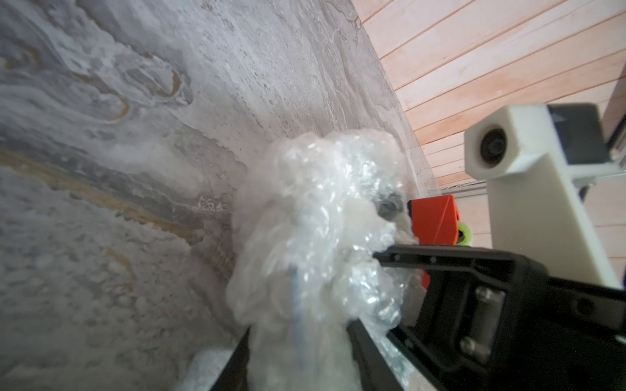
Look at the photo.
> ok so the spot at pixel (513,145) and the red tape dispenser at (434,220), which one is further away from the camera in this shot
The red tape dispenser at (434,220) is the farther one.
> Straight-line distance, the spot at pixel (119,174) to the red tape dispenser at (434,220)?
Just about 362 mm.
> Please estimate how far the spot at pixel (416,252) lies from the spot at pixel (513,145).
Approximately 61 mm.
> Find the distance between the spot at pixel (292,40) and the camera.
It's roughly 179 mm from the lens.
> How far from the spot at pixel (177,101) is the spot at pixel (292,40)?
122 mm
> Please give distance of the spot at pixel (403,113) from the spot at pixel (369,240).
They're about 442 mm apart.
